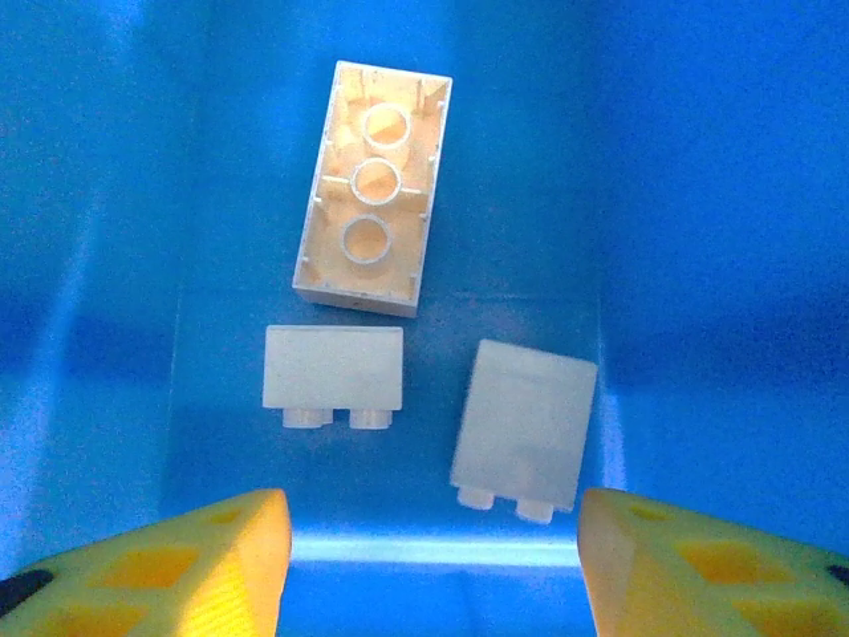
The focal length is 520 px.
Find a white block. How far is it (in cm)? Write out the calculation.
Location: (528, 401)
Edges: (510, 498), (541, 351)
Span in pixels = √((541 - 510)² + (498 - 351)²) = 150 px
True span ≈ 3.8 cm
Depth = focal length · true span / span in pixels = 520 · 3.8 / 150 = 13.2 cm
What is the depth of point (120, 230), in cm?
12.6
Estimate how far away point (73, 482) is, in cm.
11.0
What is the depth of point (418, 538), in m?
0.14
